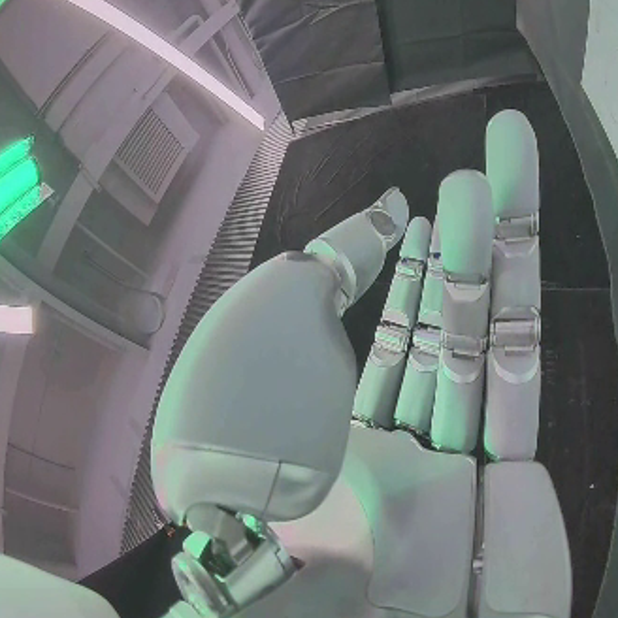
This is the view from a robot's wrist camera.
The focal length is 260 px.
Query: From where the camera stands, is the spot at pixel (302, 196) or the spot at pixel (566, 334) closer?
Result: the spot at pixel (566, 334)
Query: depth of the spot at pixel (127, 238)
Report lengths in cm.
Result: approx. 138.1 cm
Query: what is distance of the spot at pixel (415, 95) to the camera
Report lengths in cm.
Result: approx. 94.1 cm
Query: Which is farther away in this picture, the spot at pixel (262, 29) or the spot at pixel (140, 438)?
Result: the spot at pixel (140, 438)
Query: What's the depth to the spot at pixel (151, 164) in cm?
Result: approx. 142.3 cm
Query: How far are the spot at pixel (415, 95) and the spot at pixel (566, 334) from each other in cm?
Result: approx. 100.5 cm
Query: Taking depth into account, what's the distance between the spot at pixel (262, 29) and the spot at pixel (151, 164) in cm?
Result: approx. 101.7 cm
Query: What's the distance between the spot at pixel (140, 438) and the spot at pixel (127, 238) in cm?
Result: approx. 93.9 cm
